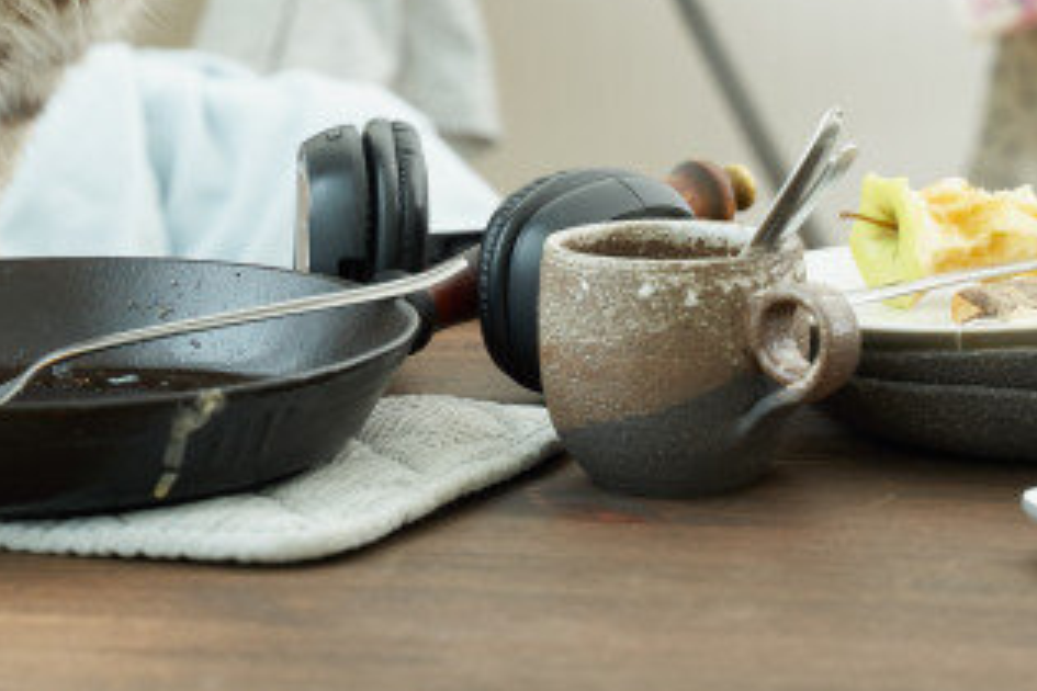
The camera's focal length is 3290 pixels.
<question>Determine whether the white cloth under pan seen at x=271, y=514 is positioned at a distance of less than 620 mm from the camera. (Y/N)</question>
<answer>N.</answer>
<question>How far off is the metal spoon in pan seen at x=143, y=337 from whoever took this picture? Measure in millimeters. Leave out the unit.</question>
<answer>1018</answer>
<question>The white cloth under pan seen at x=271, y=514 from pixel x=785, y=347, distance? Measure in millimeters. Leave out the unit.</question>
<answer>174</answer>
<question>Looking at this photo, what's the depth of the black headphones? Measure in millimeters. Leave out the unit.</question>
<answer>1195</answer>
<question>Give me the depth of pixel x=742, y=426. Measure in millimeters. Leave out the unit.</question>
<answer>1042</answer>
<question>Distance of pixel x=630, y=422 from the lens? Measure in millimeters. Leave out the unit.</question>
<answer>1045</answer>
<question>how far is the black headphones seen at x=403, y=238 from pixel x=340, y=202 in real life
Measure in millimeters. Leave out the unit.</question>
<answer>27</answer>
